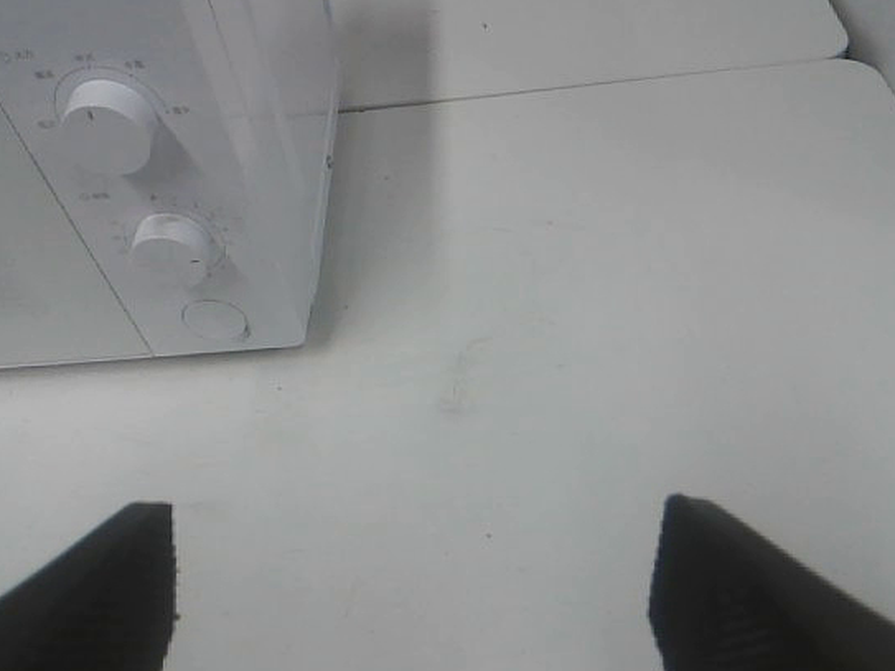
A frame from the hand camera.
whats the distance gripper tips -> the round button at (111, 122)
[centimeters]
The round button at (111, 122) is 28.2 centimeters away.
